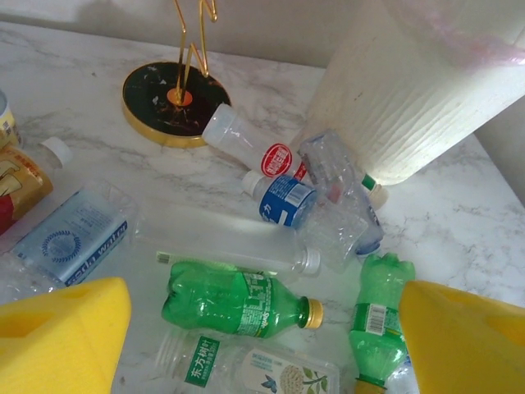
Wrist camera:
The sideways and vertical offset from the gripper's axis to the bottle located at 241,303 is 22 millimetres left and 159 millimetres down.
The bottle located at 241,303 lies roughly 213 millimetres from the fingertips.
